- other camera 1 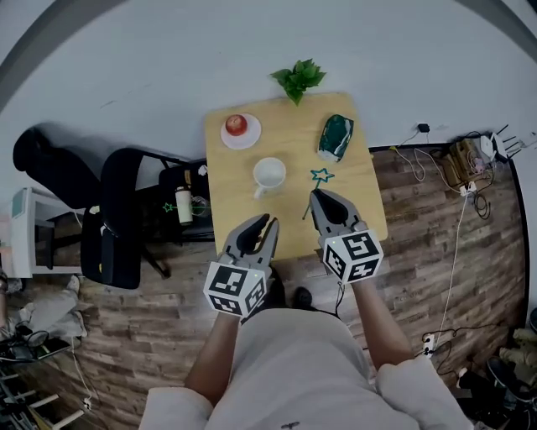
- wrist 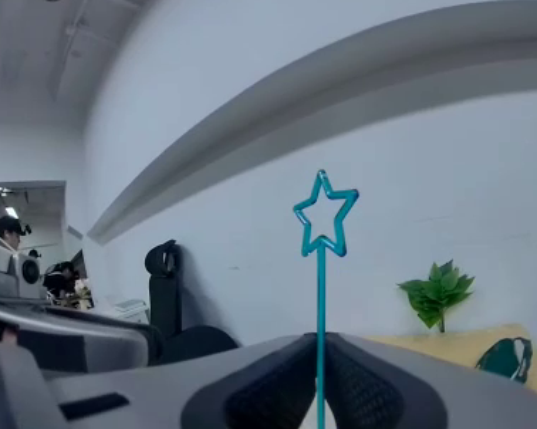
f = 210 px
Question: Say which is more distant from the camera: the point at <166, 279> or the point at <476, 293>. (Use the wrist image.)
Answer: the point at <166, 279>

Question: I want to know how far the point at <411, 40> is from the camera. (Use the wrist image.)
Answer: 365 millimetres

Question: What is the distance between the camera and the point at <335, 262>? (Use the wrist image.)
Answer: 593 millimetres

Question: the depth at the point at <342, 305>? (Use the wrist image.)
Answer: 581 millimetres

